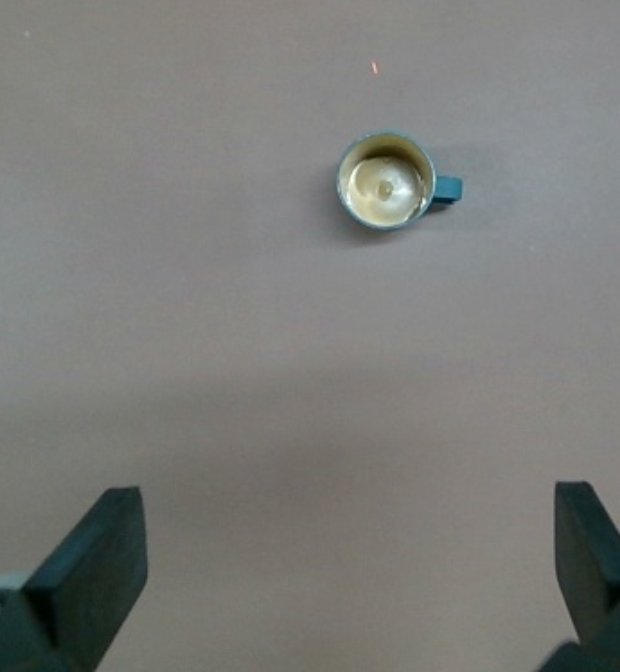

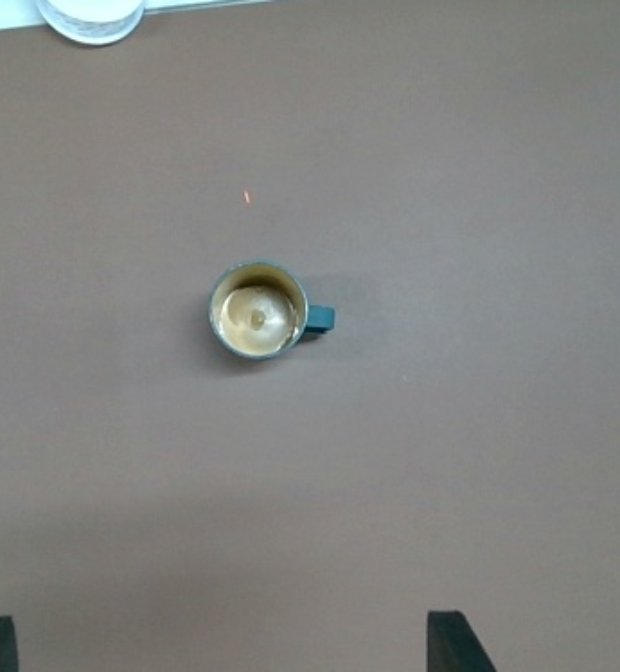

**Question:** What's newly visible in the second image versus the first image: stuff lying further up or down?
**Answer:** Up

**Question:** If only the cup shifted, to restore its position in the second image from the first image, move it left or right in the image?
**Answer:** Left

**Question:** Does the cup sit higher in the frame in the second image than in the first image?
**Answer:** No

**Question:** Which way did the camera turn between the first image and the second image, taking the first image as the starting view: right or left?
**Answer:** Right

